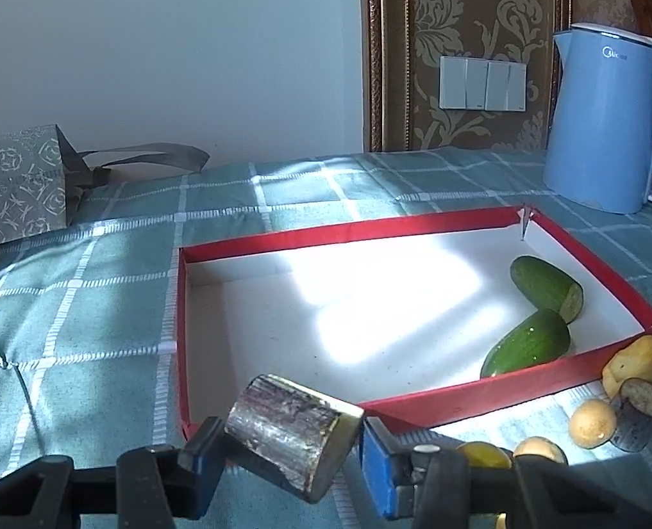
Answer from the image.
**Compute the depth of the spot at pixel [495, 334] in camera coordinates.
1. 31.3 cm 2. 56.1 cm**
1.

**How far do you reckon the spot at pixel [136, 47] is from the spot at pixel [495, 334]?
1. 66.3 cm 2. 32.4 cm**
1.

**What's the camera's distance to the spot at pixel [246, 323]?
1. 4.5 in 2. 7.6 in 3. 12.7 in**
3.

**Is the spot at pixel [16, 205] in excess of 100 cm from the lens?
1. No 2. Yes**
1.

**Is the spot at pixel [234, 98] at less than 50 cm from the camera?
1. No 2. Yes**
1.

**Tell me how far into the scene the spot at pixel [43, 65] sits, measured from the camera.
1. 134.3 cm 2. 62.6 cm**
2.

